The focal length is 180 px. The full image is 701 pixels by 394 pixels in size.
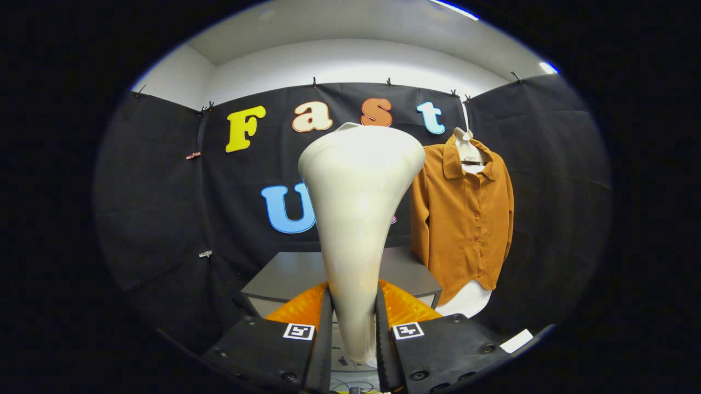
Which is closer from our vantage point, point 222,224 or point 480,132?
point 222,224

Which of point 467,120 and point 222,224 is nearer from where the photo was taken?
point 222,224

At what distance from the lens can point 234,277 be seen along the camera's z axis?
3.082 ft

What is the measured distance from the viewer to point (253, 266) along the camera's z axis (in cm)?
96.5

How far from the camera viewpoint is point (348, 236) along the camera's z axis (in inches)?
4.26

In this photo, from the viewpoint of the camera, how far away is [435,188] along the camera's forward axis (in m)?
0.49

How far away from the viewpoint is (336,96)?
94.5 cm

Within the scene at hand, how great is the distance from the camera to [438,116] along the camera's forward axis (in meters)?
1.08

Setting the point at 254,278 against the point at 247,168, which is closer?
the point at 254,278

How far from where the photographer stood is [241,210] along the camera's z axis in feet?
3.01

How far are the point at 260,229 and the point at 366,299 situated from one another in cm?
102.1

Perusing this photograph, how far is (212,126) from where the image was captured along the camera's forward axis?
80.4cm

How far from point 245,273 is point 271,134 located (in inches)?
40.75

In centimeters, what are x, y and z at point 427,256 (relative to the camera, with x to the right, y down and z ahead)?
(21.8, 17.7, 47.9)

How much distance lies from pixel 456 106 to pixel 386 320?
1.68m

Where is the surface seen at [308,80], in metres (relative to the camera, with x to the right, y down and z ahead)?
(-0.312, -0.974, 0.907)

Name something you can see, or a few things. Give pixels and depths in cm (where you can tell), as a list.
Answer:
- shirt (465,219): 49.0 cm
- garment steamer (358,219): 10.8 cm
- black booth wall (164,208)
- white hanger (468,148)
- grey table (290,273): 49.2 cm

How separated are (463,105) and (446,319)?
5.798 feet
